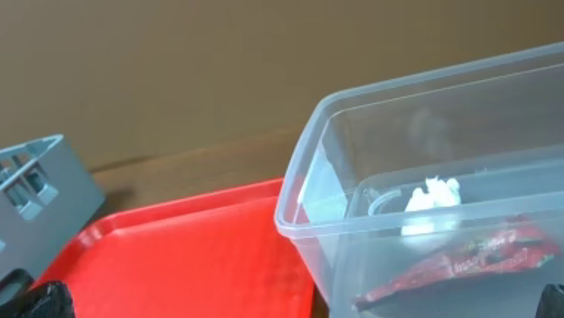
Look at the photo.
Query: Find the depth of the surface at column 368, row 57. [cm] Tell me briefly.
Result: 56.6 cm from the camera.
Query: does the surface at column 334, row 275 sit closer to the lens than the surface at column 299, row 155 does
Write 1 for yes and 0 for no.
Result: 1
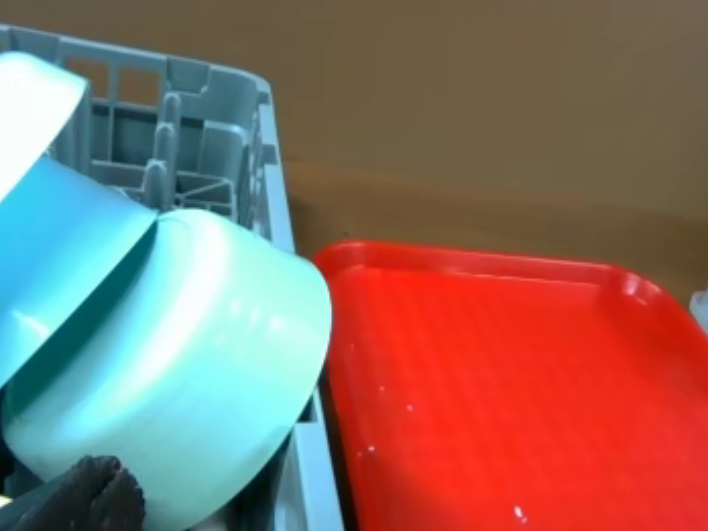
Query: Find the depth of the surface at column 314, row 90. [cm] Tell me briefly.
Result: 57.9 cm from the camera.
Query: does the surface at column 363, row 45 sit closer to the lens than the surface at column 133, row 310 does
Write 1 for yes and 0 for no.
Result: 0
